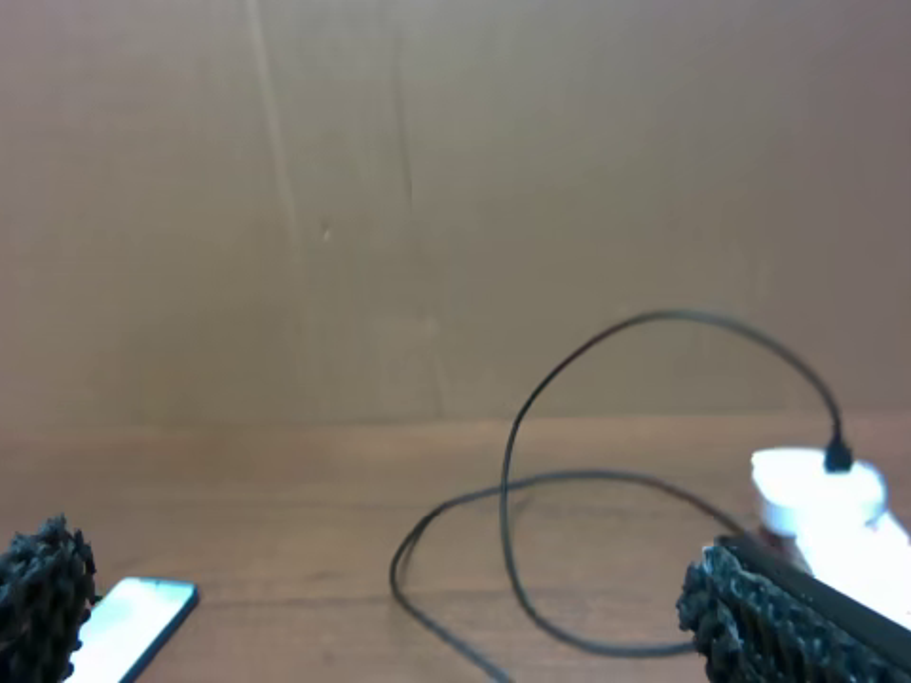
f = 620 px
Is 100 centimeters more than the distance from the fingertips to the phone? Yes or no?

Yes

